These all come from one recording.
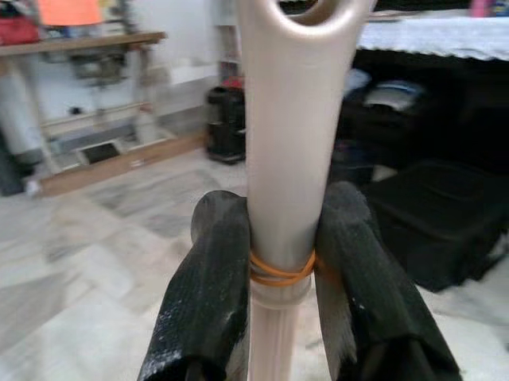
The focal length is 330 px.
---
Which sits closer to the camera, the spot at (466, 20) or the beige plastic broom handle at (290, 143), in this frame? the beige plastic broom handle at (290, 143)
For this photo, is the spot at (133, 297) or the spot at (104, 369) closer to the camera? the spot at (104, 369)
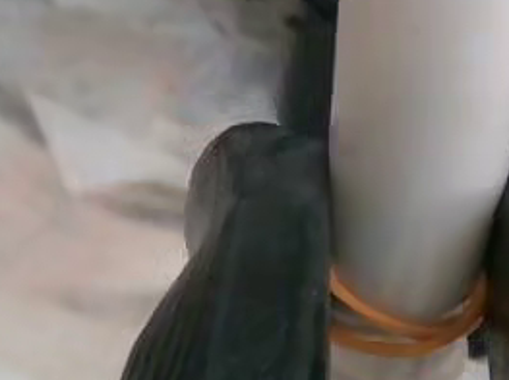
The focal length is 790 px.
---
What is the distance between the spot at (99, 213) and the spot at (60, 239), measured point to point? 0.074 metres
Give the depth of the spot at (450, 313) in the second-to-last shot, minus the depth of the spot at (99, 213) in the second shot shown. -0.236 metres
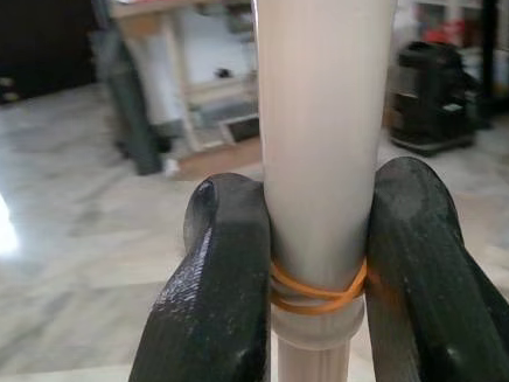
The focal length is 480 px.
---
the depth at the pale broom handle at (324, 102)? 0.071 metres
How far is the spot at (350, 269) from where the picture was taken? 0.089 metres
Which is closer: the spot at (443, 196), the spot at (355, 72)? the spot at (355, 72)
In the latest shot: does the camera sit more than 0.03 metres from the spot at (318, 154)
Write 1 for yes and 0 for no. 1
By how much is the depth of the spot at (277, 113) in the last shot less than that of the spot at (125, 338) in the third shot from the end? 0.847 metres
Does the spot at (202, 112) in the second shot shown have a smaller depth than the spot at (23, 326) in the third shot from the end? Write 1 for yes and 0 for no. 0
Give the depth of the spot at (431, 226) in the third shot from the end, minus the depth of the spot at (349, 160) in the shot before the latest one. 0.819 metres
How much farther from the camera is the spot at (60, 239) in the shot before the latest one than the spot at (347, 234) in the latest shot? 1.029 metres
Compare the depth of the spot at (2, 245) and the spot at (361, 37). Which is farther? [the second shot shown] the spot at (2, 245)
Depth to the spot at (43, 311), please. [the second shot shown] 1.027 metres
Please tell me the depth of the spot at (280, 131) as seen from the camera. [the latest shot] 0.076 metres
